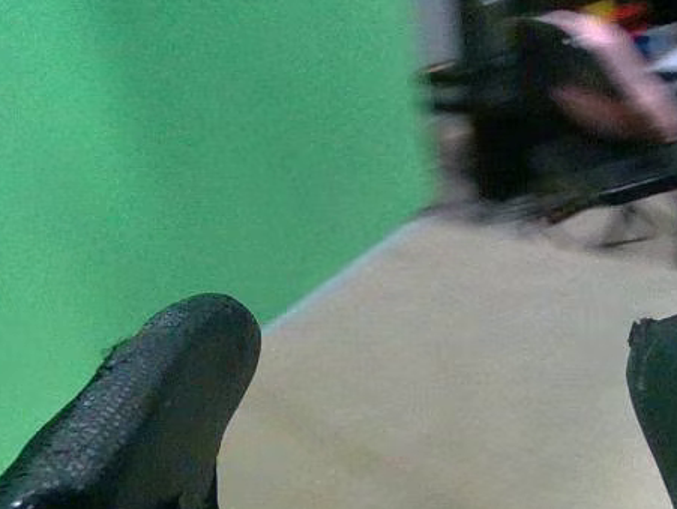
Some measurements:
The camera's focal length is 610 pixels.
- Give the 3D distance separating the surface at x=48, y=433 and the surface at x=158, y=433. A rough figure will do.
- Looks like 1 cm.
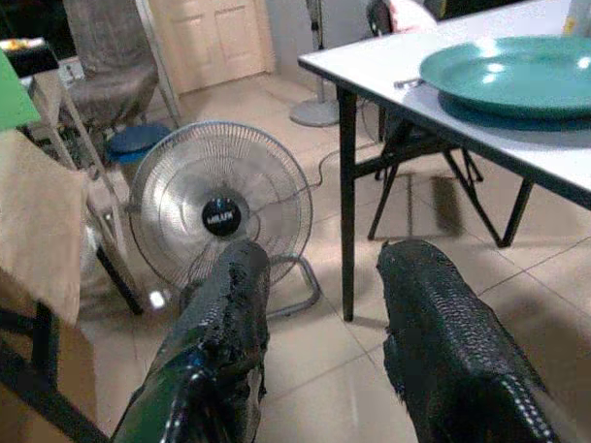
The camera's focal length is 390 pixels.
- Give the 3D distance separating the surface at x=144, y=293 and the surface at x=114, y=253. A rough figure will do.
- Looks like 19 cm.
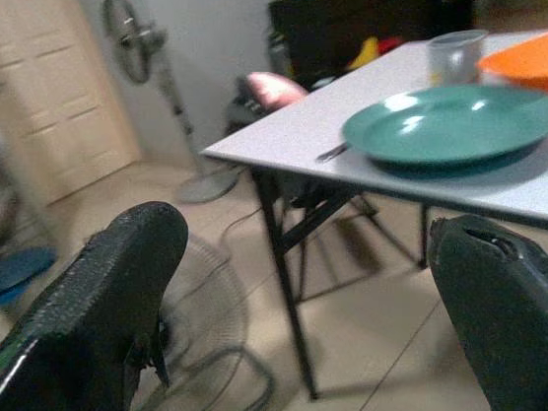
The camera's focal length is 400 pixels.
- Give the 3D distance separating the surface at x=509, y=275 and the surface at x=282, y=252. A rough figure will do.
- Looks like 73 cm.
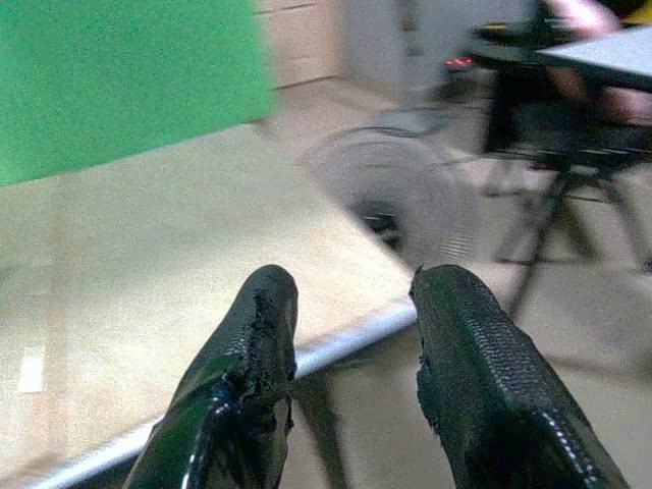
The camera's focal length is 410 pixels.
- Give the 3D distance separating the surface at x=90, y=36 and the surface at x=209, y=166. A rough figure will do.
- Looks like 19 cm.
